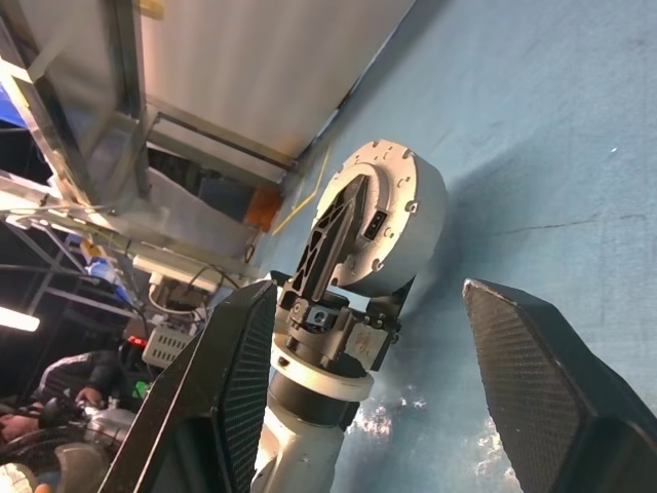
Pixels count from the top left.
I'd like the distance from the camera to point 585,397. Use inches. About 2.4 inches.
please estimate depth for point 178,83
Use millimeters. About 855 millimeters.
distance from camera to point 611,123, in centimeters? About 18.0 centimeters.
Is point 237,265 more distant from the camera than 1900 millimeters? Nope.
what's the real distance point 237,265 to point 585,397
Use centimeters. About 98.4 centimeters.
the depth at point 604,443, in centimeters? About 6.0 centimeters.
